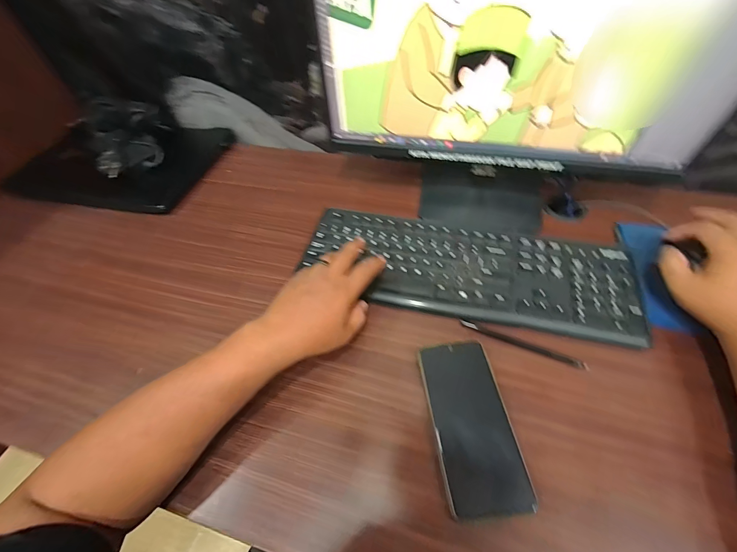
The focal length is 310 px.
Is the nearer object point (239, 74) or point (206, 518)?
point (206, 518)

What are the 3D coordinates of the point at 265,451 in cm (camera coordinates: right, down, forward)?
(-10.8, 18.3, 32.6)

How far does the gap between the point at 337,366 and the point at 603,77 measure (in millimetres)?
455

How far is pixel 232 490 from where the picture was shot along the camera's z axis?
0.307 meters

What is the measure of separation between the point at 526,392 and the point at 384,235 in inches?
10.57

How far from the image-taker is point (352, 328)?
0.354m

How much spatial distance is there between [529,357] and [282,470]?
29.6 centimetres

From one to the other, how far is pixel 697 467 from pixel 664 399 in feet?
0.202

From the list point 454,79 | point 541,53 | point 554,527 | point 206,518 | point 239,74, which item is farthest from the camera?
point 239,74

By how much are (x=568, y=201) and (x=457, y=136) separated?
0.226m

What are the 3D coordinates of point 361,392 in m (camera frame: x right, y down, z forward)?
(-0.008, 0.133, 0.358)

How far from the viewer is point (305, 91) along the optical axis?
0.579m

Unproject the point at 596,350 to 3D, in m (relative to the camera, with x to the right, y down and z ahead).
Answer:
(0.261, 0.086, 0.359)

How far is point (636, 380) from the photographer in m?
0.337

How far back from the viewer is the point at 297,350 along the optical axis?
309 mm

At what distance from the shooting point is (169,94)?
67.0 cm

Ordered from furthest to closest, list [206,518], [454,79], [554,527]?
[454,79] → [206,518] → [554,527]

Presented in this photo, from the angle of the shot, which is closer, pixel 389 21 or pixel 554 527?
pixel 554 527

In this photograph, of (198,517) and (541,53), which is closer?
(198,517)

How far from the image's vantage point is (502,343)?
0.375 metres

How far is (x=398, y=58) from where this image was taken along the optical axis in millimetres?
390

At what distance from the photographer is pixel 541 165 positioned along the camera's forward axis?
0.447 metres

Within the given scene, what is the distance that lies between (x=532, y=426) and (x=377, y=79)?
45.3 centimetres
